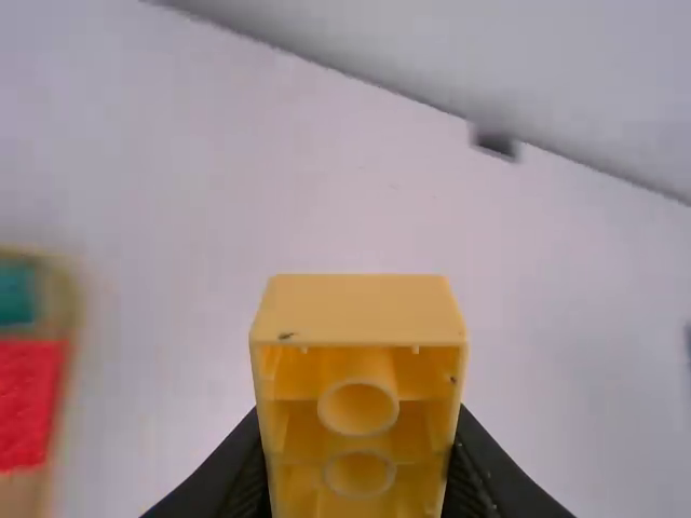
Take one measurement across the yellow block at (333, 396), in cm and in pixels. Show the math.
True size: about 3.1 cm
Opposite edges: (255, 396), (461, 396)
Size in pixels = 461 - 255 = 206 px
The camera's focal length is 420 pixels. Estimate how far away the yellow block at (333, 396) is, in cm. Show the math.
Distance from the camera = focal length * true size / size in pixels = 420 * 3.1 / 206 = 6.3 cm
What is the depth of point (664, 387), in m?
0.52
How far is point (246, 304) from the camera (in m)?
0.30
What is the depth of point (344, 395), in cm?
6.6
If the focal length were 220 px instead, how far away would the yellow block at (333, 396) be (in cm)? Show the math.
Distance from the camera = focal length * true size / size in pixels = 220 * 3.1 / 206 = 3.3 cm
